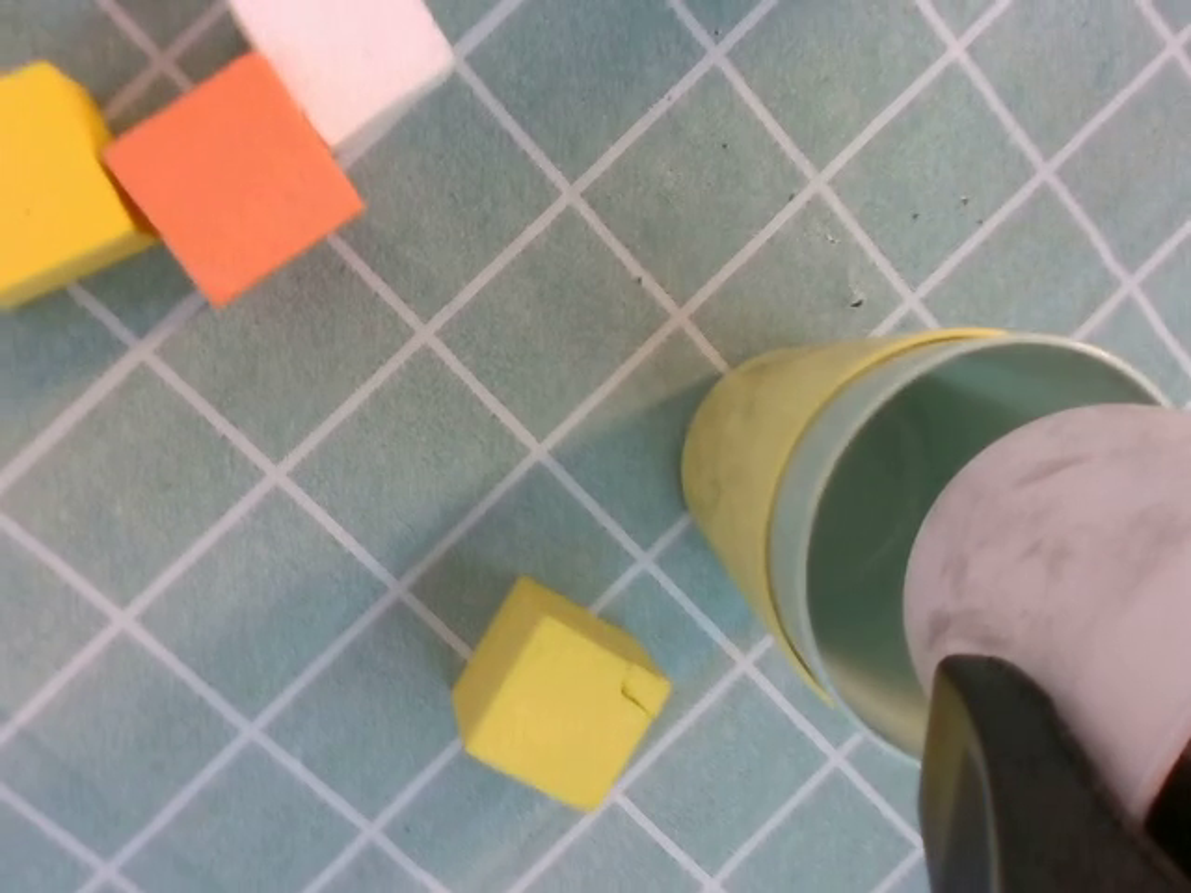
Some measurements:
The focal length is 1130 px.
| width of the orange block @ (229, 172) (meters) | 0.035 |
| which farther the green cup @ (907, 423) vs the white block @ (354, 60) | white block |
